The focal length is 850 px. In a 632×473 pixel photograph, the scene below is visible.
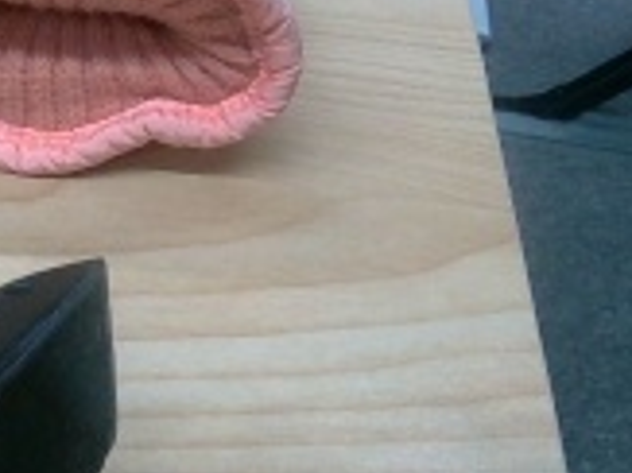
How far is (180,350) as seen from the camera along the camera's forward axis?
14.9 centimetres

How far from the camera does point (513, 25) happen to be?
1524 millimetres

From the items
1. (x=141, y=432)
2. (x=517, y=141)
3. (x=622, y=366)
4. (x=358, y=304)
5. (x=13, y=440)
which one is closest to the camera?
(x=13, y=440)

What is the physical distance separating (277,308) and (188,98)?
0.154 ft

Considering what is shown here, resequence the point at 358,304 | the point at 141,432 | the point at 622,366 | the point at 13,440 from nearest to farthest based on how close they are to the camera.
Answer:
the point at 13,440 → the point at 141,432 → the point at 358,304 → the point at 622,366

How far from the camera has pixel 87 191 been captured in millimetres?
175

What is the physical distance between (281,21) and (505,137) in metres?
1.16

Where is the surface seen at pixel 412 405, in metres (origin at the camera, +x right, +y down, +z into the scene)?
(0.017, 0.030, 0.147)

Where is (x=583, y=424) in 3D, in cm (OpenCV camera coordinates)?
(29.7, 20.9, 91.3)

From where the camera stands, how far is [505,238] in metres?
0.18

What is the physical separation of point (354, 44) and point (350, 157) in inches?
1.93

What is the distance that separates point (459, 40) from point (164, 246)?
11.6cm

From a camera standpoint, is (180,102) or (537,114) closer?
(180,102)

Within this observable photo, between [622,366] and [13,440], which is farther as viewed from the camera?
[622,366]

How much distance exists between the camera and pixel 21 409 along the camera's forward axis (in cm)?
7.4

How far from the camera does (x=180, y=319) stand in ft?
0.51

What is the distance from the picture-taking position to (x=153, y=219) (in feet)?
0.56

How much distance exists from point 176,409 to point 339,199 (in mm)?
63

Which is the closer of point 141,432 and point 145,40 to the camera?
point 141,432

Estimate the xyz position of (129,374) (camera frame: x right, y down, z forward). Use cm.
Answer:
(-3.1, 2.4, 14.4)

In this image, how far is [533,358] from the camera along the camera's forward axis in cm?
15.8

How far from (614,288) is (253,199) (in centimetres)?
98.2

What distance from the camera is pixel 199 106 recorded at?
173 millimetres
